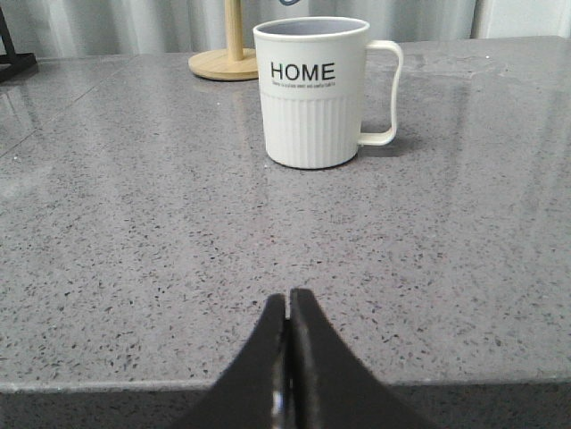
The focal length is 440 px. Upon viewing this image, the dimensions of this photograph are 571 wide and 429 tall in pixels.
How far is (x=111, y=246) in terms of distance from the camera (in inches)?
10.26

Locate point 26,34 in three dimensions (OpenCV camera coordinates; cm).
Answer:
(-42.9, -28.3, 74.1)

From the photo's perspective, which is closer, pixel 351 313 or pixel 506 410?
pixel 506 410

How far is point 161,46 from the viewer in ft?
2.477

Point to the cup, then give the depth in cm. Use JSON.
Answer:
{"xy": [314, 89], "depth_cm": 30.3}

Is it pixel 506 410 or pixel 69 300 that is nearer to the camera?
pixel 506 410

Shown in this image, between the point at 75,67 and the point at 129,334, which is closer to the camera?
the point at 129,334

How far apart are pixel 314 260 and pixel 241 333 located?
62 millimetres

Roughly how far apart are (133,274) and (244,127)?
21.8 cm

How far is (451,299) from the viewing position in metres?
0.213

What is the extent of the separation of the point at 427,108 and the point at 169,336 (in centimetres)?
35.2

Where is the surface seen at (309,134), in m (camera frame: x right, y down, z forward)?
(0.019, -0.051, 0.321)

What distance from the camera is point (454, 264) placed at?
0.775 feet

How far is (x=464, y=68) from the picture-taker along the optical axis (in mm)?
565

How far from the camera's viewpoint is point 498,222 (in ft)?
0.881

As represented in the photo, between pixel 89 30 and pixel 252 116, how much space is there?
1.505ft

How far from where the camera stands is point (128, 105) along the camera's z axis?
487 millimetres

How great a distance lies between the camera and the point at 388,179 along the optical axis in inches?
12.63
